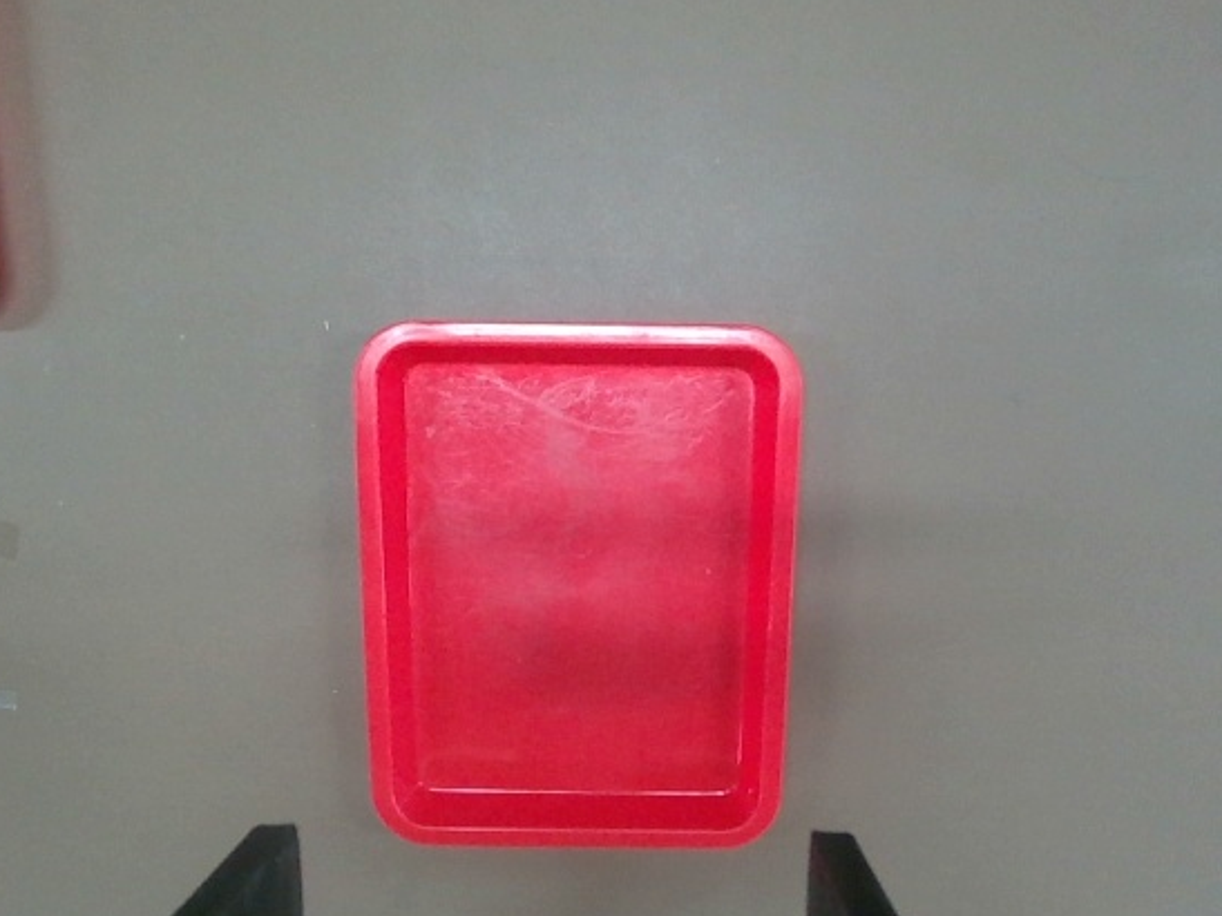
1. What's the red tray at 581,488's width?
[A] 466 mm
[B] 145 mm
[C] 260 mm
[C] 260 mm
